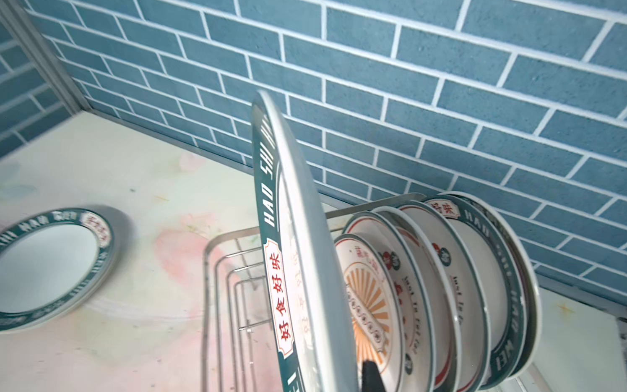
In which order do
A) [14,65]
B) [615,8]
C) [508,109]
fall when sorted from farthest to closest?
[14,65] → [508,109] → [615,8]

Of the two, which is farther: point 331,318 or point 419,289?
point 419,289

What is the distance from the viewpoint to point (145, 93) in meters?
0.637

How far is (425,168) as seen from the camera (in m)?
0.426

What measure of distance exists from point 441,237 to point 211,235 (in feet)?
1.265

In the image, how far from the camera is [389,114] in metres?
0.397

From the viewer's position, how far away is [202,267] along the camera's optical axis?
18.33 inches

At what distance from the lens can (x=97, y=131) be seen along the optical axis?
0.682m

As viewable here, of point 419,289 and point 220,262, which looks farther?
point 220,262

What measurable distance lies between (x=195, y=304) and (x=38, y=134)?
583 millimetres

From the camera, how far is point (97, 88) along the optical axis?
2.316ft

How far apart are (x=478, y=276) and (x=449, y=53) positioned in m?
0.233

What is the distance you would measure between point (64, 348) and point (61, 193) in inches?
11.19

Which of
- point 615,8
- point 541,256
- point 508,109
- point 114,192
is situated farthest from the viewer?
point 114,192

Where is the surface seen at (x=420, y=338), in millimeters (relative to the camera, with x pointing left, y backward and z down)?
(-93, -228, 115)

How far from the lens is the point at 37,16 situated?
62.6 cm

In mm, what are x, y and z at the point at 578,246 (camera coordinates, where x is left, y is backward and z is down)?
(-407, -384, 71)

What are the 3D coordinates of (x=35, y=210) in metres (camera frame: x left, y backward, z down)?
(0.471, -0.551, 0.026)

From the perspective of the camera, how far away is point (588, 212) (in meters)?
0.345

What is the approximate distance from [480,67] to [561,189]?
19.6cm

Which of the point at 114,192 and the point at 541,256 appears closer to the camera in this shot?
the point at 541,256

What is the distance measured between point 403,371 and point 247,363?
22.7 centimetres

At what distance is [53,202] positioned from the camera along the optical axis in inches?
22.08
